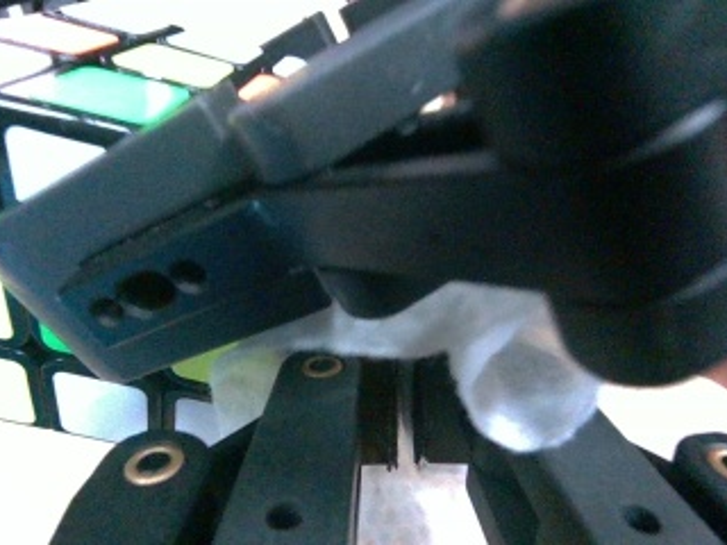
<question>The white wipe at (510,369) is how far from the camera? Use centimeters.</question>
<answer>It's roughly 8.1 centimeters from the lens.</answer>
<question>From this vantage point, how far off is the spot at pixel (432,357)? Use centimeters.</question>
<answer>Somewhere near 9.1 centimeters.</answer>
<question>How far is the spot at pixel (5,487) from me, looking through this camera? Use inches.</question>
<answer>Close to 5.1 inches.</answer>
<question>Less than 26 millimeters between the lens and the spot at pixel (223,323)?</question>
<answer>nope</answer>
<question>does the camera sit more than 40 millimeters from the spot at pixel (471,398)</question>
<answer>yep</answer>
